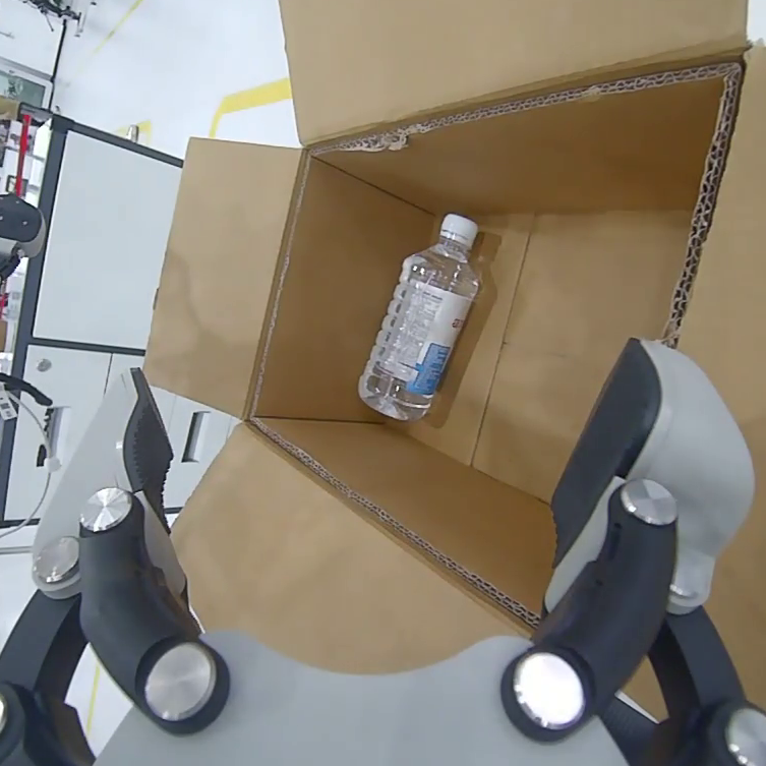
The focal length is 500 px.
In image terms, the vertical direction the cardboard box at (521, 51) must move to reach the bottle is down.
Pushing the bottle to the cardboard box at (521, 51) moves it, in depth from the camera, closer
